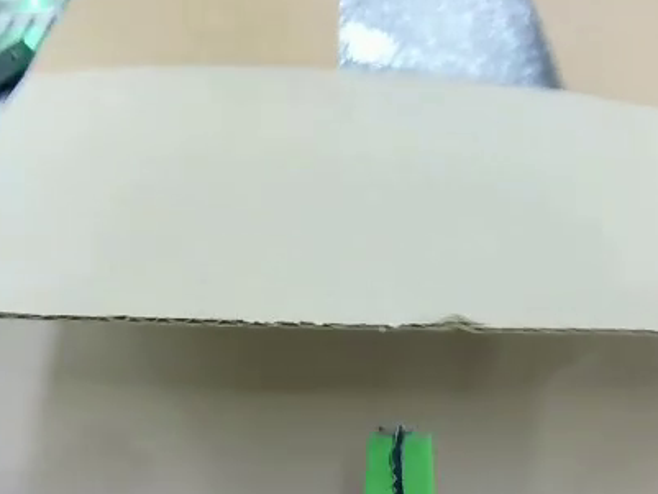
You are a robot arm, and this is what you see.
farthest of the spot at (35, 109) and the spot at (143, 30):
the spot at (143, 30)
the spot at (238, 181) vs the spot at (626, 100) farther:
the spot at (626, 100)
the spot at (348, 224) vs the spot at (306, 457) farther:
the spot at (306, 457)
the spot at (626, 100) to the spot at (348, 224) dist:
15.2 cm
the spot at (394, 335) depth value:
27.0 cm
